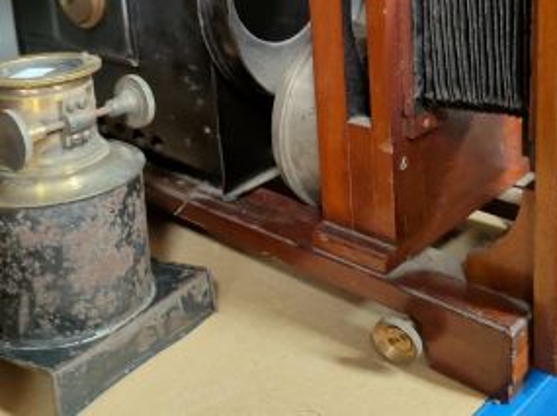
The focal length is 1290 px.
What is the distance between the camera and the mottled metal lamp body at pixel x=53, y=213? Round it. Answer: 27 in
